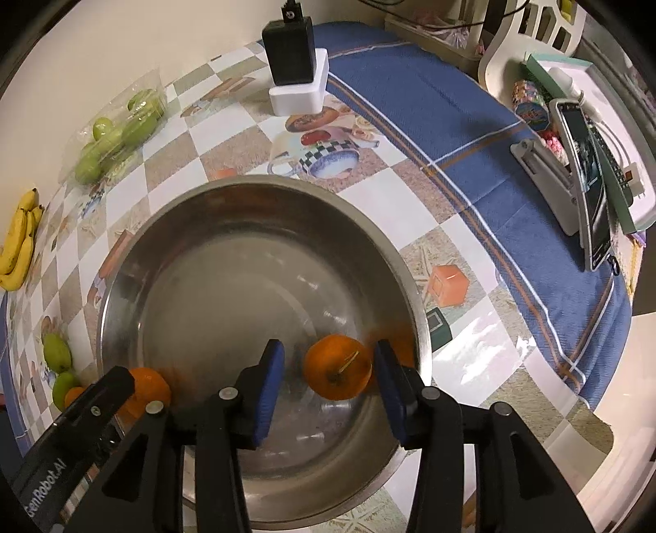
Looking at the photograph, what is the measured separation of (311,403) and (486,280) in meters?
0.149

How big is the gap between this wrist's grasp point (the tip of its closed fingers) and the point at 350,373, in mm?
17

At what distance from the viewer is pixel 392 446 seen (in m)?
0.111

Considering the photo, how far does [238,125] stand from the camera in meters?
0.212

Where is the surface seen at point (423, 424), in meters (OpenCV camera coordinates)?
(0.031, 0.046, 0.067)

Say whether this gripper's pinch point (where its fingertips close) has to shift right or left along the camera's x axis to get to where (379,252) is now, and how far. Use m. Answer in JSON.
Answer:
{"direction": "right", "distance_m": 0.028}

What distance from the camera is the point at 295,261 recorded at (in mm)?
169

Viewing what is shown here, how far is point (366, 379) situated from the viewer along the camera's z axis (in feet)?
0.409

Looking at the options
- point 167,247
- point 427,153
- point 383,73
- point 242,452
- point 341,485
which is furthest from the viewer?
point 383,73

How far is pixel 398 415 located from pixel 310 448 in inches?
3.95

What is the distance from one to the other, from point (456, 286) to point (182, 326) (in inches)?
7.89

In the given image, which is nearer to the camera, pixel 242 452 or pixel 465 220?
pixel 242 452

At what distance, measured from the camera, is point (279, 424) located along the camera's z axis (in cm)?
14.6

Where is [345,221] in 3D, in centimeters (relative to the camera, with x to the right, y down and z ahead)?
(1.1, -3.5, 14.3)

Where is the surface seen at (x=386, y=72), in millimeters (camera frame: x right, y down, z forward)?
(74, -259, 224)

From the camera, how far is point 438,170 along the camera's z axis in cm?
18.2

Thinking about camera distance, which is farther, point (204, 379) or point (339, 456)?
point (204, 379)

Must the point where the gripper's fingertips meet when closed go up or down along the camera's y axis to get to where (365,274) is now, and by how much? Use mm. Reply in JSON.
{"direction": "up", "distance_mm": 41}

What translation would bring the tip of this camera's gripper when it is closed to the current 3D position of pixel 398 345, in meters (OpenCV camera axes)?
(0.039, -0.001, 0.005)

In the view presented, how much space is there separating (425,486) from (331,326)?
0.122m

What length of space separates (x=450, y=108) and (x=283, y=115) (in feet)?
0.592

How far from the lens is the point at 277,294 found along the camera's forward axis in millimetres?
166

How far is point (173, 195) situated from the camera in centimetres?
19.6

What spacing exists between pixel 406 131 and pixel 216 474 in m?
0.260

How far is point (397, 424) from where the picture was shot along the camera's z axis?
73mm

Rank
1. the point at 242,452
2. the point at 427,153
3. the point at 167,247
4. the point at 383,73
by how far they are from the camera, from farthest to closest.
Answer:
1. the point at 383,73
2. the point at 427,153
3. the point at 167,247
4. the point at 242,452

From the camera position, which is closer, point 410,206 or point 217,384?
point 217,384
